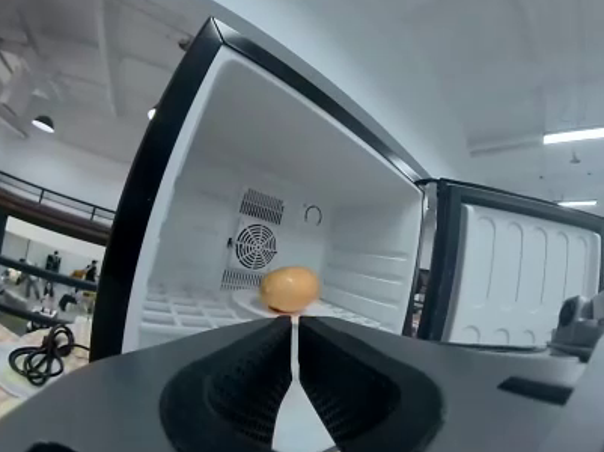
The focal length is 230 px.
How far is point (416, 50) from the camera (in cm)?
186.8
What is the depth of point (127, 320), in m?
0.123
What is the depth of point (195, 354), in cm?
6.5
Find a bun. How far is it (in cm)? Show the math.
Location: (289, 290)
Edge pixels: (259, 290), (318, 290)
Size in pixels = 318 - 259 = 59 px
Physical size: about 8.0 cm
Depth = focal length * physical size / size in pixels = 230 * 8.0 / 59 = 31.2 cm
